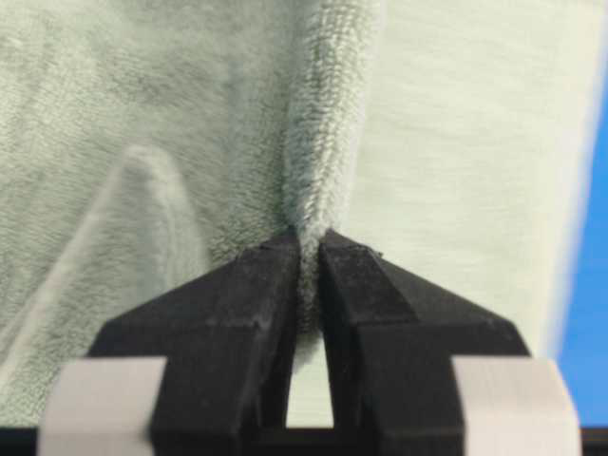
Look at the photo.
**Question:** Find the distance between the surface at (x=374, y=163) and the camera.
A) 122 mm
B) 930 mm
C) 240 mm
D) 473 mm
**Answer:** C) 240 mm

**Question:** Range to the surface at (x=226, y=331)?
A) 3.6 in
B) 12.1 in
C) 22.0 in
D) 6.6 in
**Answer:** A) 3.6 in

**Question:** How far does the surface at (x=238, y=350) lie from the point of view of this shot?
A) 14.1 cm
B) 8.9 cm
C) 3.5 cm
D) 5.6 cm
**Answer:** B) 8.9 cm

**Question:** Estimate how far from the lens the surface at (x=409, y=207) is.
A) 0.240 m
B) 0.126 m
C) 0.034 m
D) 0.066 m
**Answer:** A) 0.240 m

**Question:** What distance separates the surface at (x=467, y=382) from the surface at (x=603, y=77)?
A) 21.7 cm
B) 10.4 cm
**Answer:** A) 21.7 cm

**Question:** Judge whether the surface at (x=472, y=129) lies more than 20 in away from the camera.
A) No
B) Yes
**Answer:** A) No

